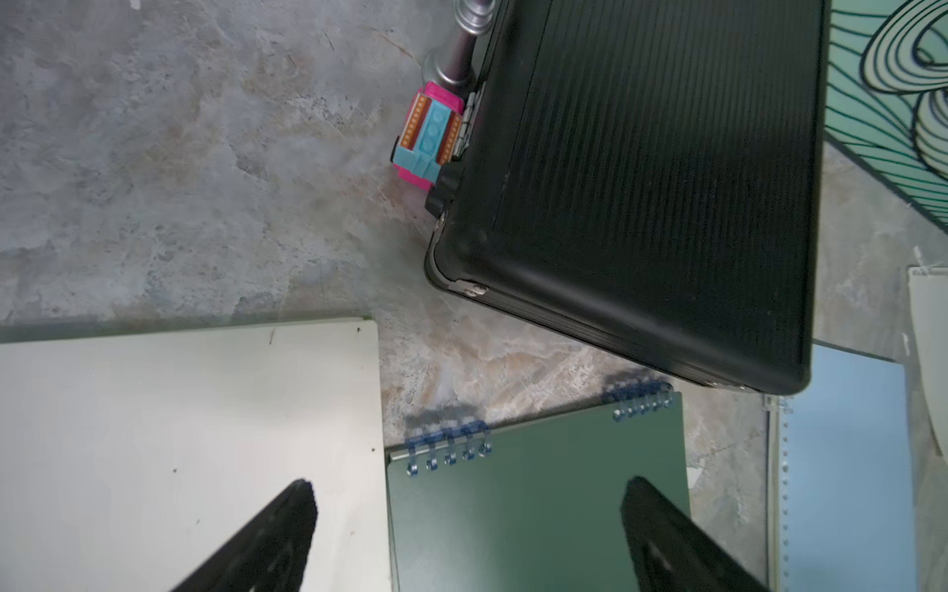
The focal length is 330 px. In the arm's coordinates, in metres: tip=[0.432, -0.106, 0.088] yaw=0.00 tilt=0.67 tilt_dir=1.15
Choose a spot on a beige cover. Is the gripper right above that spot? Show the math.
Beige cover: at (179, 435)
Spot straight below the gripper: (421, 427)
Offset right in the picture ~ -0.102 m
Offset up in the picture ~ 0.005 m (measured in the arm's xy plane; from this camera angle, the point appears below the landing spot)
Picture right, in the arm's axes = (cos(yaw), sin(yaw)) = (cos(0.00), sin(0.00)) = (1.000, 0.000)
Picture up, in the arm's axes = (-sin(yaw), cos(yaw)) = (0.000, 1.000)
Move = offset right * picture right + offset up * picture up = -0.102 * (1.000, 0.000) + 0.005 * (0.000, 1.000) = (-0.102, 0.005) m
Target = tip + move = (0.432, -0.106) + (-0.102, 0.005) = (0.330, -0.101) m
Distance to move = sqrt((-0.102)**2 + 0.005**2) = 0.102 m
Lined up (within 0.02 m)? 0.102 >= 0.02, so no
